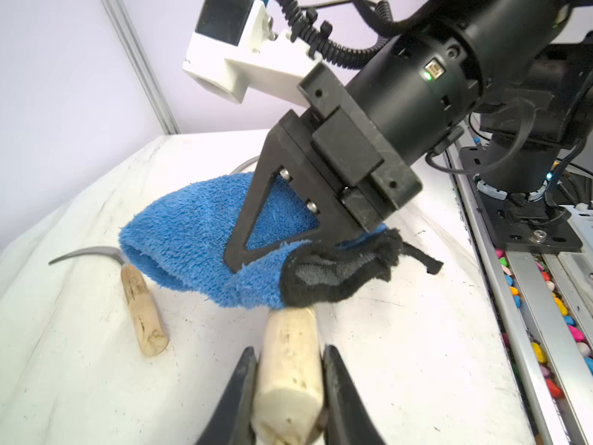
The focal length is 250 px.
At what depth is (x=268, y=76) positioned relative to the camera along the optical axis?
142mm

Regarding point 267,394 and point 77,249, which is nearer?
point 267,394

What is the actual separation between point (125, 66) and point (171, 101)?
0.123 meters

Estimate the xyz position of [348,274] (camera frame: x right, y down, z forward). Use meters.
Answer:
(0.028, 0.026, 0.136)

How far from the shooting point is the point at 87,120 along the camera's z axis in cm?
55.9

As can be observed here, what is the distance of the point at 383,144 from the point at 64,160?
68.0 centimetres

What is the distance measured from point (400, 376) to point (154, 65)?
829 millimetres

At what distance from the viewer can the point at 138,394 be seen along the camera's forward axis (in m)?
0.218

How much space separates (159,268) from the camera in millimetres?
163

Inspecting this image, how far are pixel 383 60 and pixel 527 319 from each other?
9.49 inches

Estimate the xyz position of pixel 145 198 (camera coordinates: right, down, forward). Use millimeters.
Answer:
(-285, -43, 469)

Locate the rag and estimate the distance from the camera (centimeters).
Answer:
(190,234), 14.6 centimeters

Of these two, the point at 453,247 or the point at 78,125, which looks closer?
the point at 453,247

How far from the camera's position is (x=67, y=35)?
1.685 ft

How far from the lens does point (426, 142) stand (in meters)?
0.128

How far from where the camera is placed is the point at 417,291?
0.246m

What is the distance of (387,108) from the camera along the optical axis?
4.66 inches

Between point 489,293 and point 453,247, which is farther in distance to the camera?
point 453,247
